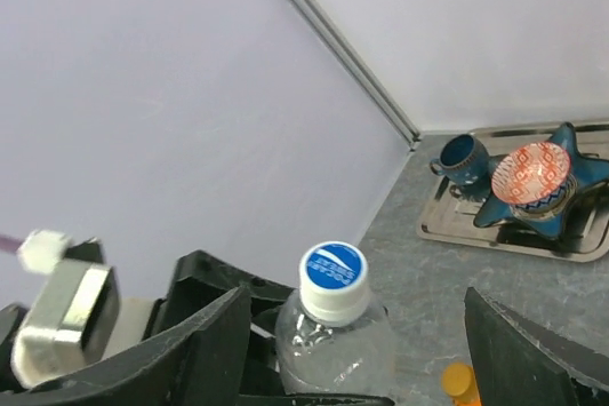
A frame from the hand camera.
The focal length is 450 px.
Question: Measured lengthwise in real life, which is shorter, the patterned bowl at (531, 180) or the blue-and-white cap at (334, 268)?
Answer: The blue-and-white cap.

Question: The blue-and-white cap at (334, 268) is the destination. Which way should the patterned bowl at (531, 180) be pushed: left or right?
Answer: Left.

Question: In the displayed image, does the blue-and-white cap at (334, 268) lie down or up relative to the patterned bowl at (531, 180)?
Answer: Down.

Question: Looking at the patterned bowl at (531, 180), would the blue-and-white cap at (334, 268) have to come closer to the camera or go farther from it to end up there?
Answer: Farther.

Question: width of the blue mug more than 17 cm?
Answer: No.

